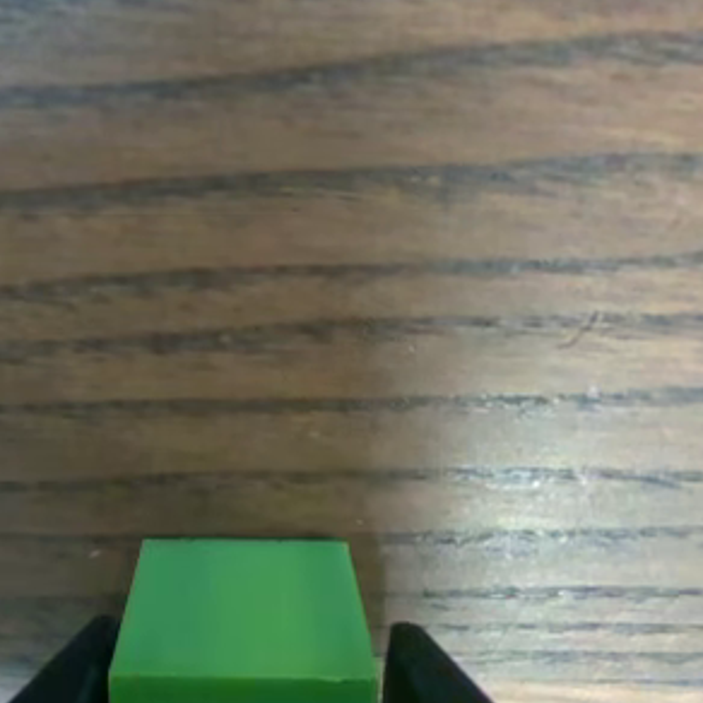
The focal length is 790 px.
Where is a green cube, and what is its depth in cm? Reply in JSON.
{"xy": [241, 665], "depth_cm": 7.6}
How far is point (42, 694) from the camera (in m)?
0.080
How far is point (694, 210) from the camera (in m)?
0.086
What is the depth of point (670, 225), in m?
0.086
